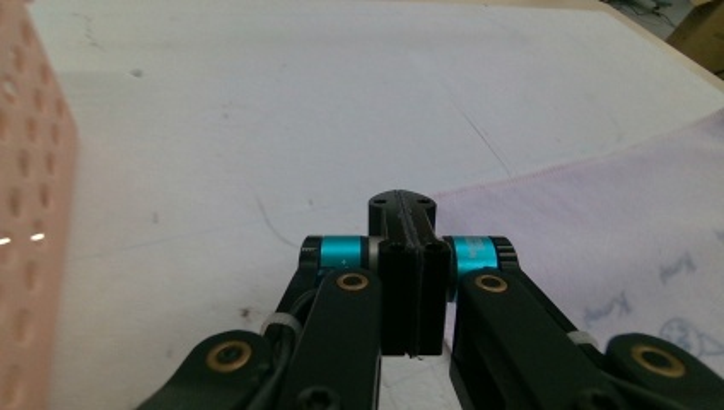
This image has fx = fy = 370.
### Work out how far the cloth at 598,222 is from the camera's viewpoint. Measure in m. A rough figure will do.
0.21

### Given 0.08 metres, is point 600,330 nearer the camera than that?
nope

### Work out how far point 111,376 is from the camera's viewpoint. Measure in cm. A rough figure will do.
12

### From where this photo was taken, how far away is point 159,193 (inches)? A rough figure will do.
6

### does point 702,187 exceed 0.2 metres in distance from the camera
yep

